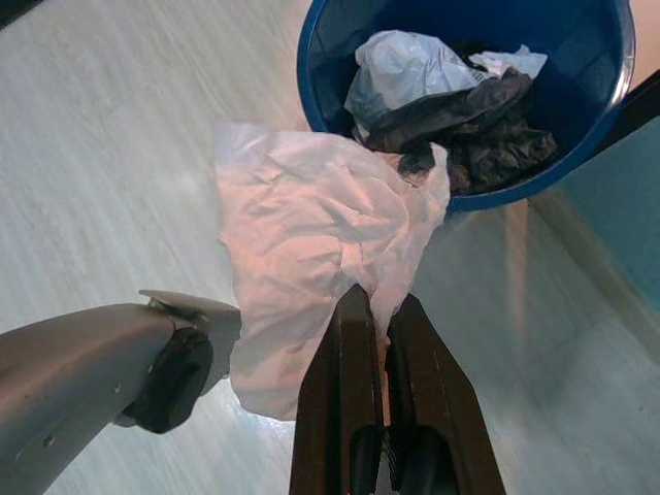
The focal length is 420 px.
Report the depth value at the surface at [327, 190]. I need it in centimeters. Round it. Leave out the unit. 13
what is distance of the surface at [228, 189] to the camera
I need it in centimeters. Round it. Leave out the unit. 15
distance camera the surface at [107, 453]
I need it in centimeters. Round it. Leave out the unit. 65
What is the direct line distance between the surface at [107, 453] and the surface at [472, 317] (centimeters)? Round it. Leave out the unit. 60
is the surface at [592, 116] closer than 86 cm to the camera Yes
